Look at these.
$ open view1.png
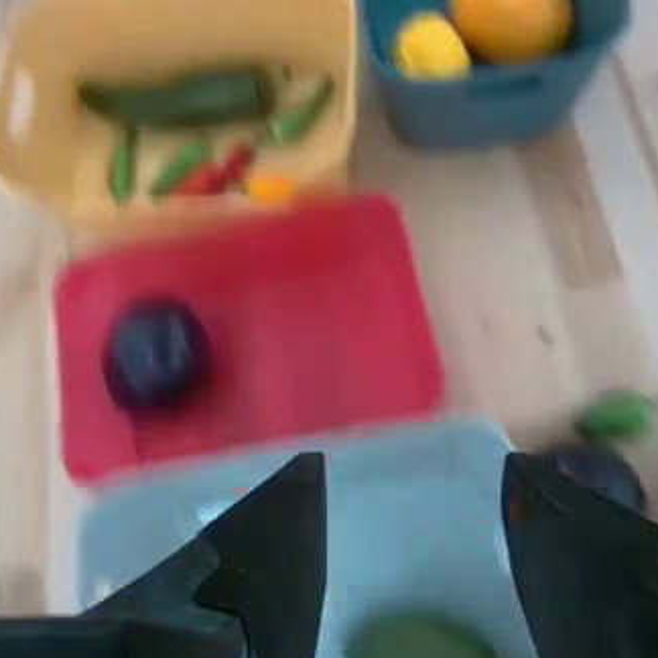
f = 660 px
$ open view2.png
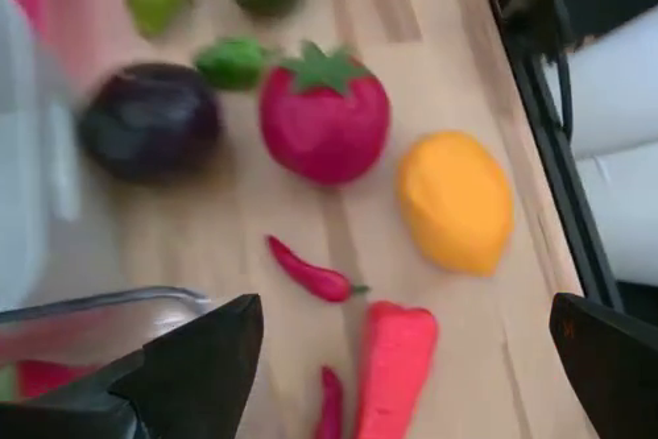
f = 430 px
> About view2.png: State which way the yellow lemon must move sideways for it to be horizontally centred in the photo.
left
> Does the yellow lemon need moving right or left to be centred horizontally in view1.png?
left
